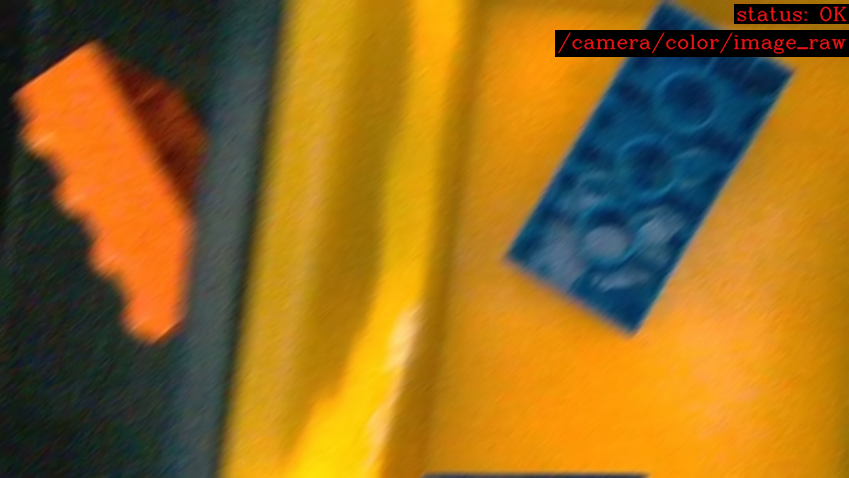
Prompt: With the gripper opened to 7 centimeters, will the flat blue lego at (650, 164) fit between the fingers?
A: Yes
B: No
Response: A

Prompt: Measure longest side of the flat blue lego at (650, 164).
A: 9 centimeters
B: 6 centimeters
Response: B

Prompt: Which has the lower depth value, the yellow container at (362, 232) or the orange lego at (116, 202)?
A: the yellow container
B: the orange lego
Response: A

